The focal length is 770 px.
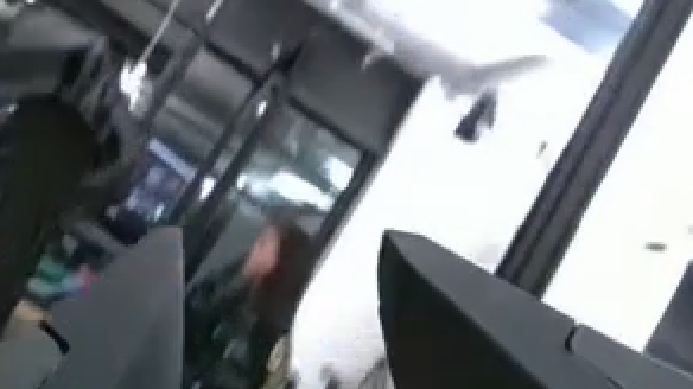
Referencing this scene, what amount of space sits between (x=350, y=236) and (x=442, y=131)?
3.066 feet

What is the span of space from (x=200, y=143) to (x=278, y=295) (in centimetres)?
264.5

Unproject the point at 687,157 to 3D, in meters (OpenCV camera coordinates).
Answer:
(1.583, -0.187, 3.957)

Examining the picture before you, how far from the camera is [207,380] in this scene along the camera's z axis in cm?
226.1

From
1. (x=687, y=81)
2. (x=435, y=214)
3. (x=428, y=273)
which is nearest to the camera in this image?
(x=428, y=273)

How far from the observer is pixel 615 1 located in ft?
9.838

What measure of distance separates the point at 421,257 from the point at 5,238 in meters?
0.514

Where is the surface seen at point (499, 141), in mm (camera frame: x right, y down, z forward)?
(957, -354, 5190)

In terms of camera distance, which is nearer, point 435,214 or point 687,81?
point 687,81

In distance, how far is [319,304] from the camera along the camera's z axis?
4.955 metres

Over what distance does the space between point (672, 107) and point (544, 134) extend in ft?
4.567

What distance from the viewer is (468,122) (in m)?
5.152

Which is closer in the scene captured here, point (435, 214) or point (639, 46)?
point (639, 46)

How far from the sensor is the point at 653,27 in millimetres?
734

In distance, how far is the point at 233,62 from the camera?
196.75 inches

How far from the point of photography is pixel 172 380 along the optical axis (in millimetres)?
92

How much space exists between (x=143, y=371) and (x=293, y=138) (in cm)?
517.4

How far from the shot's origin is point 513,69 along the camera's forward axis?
474.5cm

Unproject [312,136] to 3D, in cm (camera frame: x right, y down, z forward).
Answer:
(-25.0, -39.7, 525.7)

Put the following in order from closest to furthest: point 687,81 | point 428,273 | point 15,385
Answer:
1. point 15,385
2. point 428,273
3. point 687,81

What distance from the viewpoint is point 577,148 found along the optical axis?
717 millimetres

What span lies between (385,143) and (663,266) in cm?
185.2
